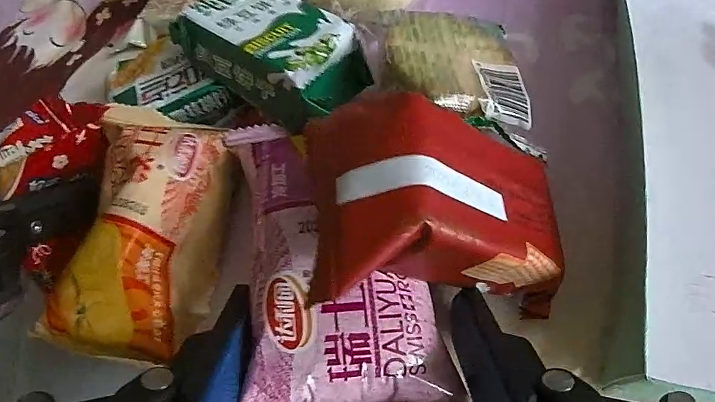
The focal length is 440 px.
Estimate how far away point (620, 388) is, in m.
0.093
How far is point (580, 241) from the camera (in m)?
0.132
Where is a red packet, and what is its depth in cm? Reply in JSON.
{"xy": [56, 141], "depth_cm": 13.9}
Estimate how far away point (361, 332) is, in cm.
9.7
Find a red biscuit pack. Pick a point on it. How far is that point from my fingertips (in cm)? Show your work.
Where the fingertips would meet: at (355, 301), depth: about 12.9 cm
Red biscuit pack: at (417, 195), depth: about 9.1 cm
Ahead = object depth - fingertip depth = 9.1 - 12.9 = -3.8 cm
Right of the fingertips: about 1.3 cm
Down from the fingertips: about -3.3 cm
Total distance = sqrt(ahead^2 + right^2 + down^2) = sqrt((-3.8)^2 + 1.3^2 + (-3.3)^2) = 5.2 cm
